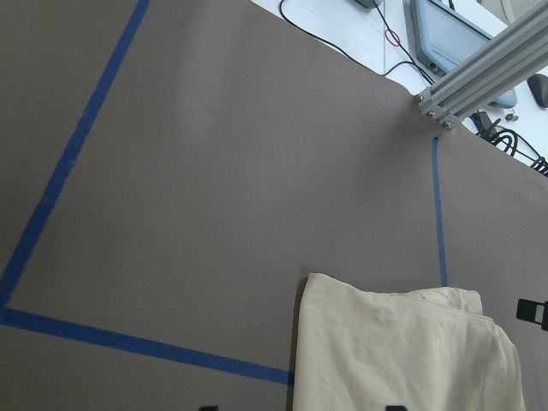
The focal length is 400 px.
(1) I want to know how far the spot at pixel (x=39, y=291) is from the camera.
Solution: 256 mm
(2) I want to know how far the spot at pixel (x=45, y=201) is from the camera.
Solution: 279 mm
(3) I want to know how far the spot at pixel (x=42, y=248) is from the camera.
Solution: 266 mm
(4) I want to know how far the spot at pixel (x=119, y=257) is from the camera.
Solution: 289 mm
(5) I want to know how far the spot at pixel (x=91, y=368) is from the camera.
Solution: 253 mm
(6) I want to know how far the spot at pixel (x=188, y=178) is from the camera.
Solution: 341 mm
